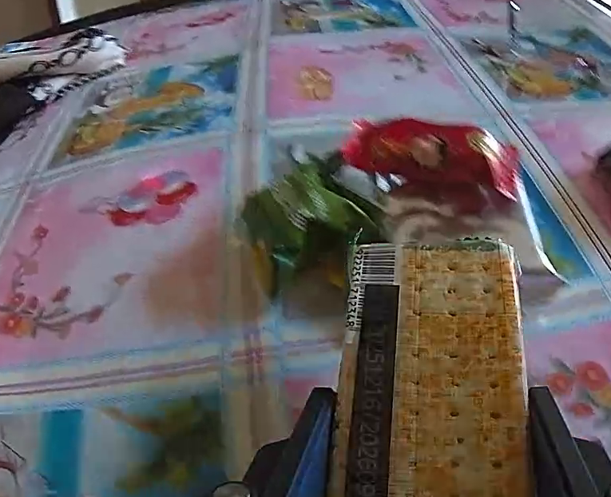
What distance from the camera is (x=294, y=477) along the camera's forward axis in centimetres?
8.4

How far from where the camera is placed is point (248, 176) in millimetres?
242

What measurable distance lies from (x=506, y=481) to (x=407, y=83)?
0.268 metres

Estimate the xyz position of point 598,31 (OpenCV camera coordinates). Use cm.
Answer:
(24.4, -19.8, 34.4)

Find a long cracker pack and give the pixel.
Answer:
(434, 413)

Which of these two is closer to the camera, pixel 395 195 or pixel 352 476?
pixel 352 476

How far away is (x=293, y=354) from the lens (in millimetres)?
165

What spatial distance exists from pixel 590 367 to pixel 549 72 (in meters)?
0.247

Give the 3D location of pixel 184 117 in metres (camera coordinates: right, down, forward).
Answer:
(-0.079, -0.081, 0.296)

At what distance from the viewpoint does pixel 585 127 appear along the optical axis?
0.253m

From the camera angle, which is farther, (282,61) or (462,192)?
(282,61)

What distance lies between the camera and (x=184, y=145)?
27.1cm

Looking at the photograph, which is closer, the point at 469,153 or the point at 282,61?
the point at 469,153

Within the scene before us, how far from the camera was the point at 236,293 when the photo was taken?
7.42 inches

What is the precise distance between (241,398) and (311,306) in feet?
0.142

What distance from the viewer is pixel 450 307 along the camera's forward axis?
0.120 meters

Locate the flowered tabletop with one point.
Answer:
(155, 293)

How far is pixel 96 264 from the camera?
8.30 inches

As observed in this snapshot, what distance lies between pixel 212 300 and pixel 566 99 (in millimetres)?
252
